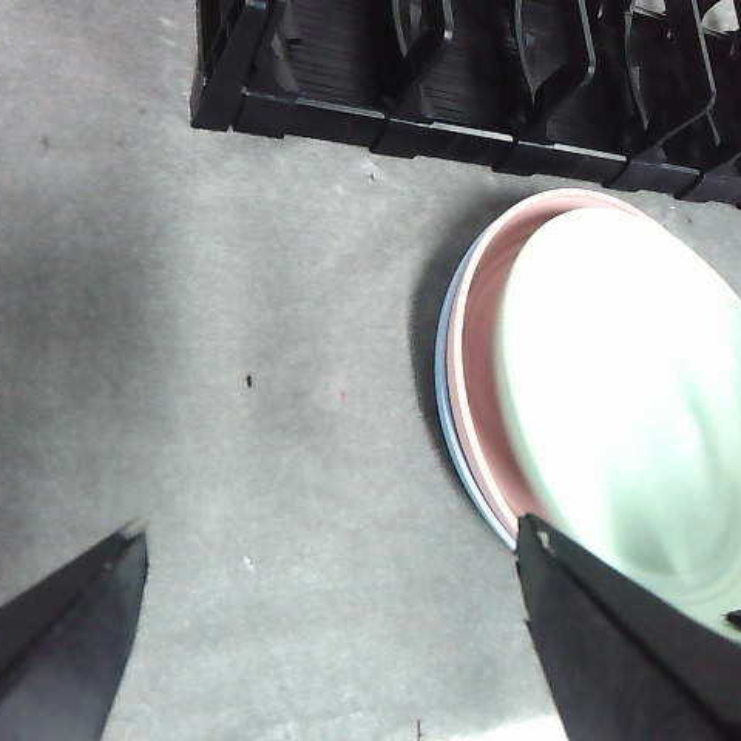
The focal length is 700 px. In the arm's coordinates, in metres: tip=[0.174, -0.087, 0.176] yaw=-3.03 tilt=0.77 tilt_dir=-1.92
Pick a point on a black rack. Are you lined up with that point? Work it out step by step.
Black rack: pixel (616, 93)
Where the gripper would land if lowered straight down: (168, 574)
Gap right in the image ≈ 0.234 m
Gap up in the image ≈ 0.270 m
Image right, in the arm's axes = (cos(yaw), sin(yaw)) = (cos(-3.03), sin(-3.03)) = (-0.994, -0.111)
Image up, in the arm's axes = (-sin(yaw), cos(yaw)) = (0.111, -0.994)
Move = gap right · image right + gap up · image up = 0.234 · (-0.994, -0.111) + 0.270 · (0.111, -0.994) = (-0.203, -0.294) m
Target = tip + move = (0.174, -0.087) + (-0.203, -0.294) = (-0.029, -0.381) m
Distance to move = √((-0.203)² + (-0.294)²) = 0.357 m
Lined up (within 0.02 m)? 0.357 ≥ 0.02, so no
